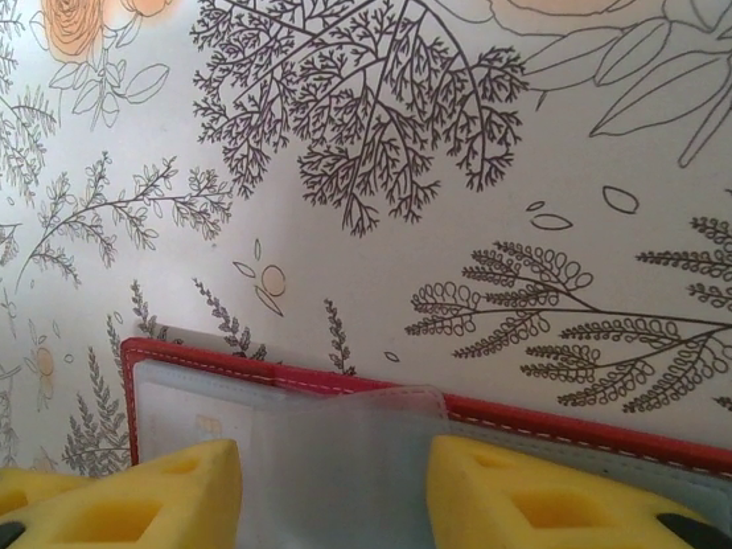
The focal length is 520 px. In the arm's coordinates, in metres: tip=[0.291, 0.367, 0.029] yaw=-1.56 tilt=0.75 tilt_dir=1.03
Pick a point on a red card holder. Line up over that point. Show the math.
Red card holder: pixel (704, 459)
Where the gripper would land: (362, 446)
Error right in the picture ≈ 0.053 m
Error up in the picture ≈ 0.009 m, ignoring height (the point only appears below the landing spot because of the viewpoint)
Picture right, in the arm's axes = (cos(yaw), sin(yaw)) = (cos(-1.56), sin(-1.56)) = (0.011, -1.000)
Picture up, in the arm's axes = (-sin(yaw), cos(yaw)) = (1.000, 0.011)
Move = error right × picture right + error up × picture up = 0.053 × (0.011, -1.000) + 0.009 × (1.000, 0.011) = (0.010, -0.053) m
Target = tip + move = (0.291, 0.367) + (0.010, -0.053) = (0.301, 0.314) m
Distance to move = √(0.010² + (-0.053)²) = 0.054 m
Lined up before moving (within 0.02 m)? 0.054 ≥ 0.02, so no
